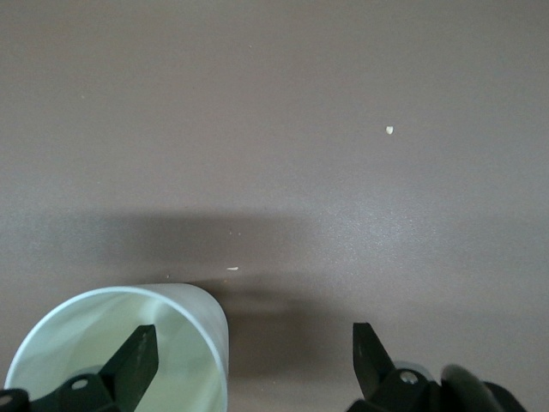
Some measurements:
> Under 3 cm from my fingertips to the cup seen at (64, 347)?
Nope.
